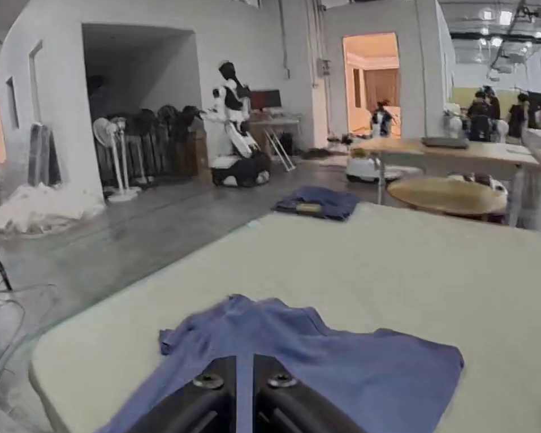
1. What's the distance from my viewpoint to the surface at column 497, row 376? Answer in meters.
roughly 0.37 m
2. Could you check which is nearer to the camera, the surface at column 55, row 154 or the surface at column 239, row 283?
the surface at column 239, row 283
3. How far is the surface at column 239, row 283 located from the surface at column 55, row 154? Answer in meters.
roughly 3.86 m
4. The surface at column 166, row 63 is how far from the camera? Answer in meters.
roughly 4.87 m
5. does the surface at column 180, row 42 sit closer to the lens than the surface at column 413, row 208 does
(yes/no)
no
